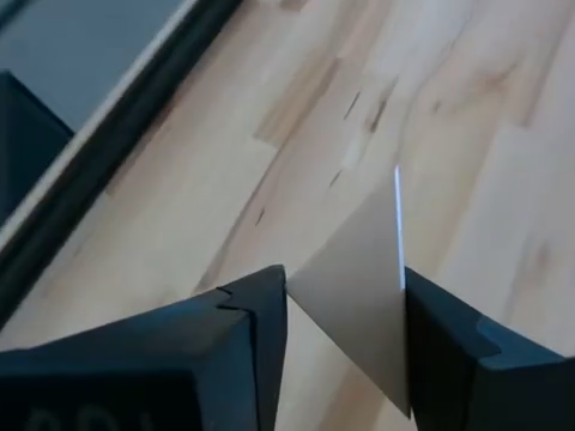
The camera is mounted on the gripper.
### does the camera sit more than 500 millimeters from point 417,108
(yes/no)
No

### Estimate how far the pale wood block @ 355,286 lies from point 164,47 in the physical scene. (in mm)
Approximately 277 millimeters

### Please report the distance between the lens and the pale wood block @ 355,286. (in mm)
Approximately 93 millimeters

### Does point 164,47 lie farther from the camera than point 439,280? (yes/no)
Yes

### distance from camera to point 404,105? (in mm)
Approximately 285 millimeters

